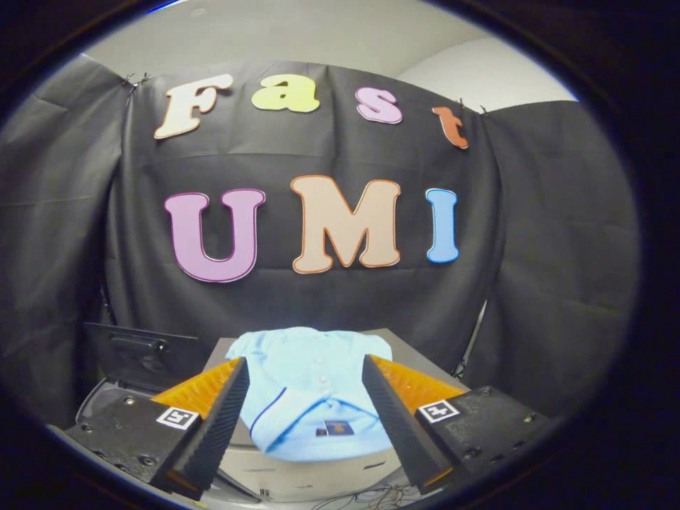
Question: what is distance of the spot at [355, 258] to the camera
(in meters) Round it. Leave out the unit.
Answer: 0.68

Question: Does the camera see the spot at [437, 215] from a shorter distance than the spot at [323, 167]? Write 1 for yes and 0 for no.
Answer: 0

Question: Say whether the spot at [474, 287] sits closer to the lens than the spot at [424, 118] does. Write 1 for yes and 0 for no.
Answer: 0

